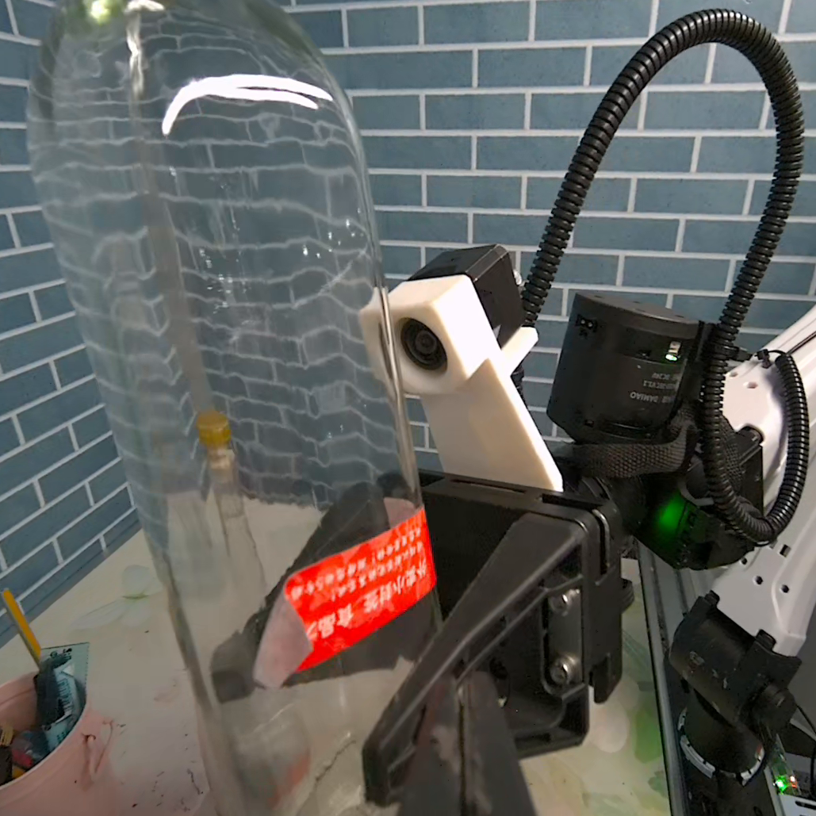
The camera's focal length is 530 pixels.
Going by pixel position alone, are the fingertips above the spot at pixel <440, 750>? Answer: yes
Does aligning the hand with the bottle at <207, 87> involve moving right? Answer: no
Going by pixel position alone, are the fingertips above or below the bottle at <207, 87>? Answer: below
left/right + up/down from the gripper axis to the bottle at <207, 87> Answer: 4.1 cm to the left; 8.9 cm up
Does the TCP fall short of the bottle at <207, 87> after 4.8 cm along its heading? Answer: no
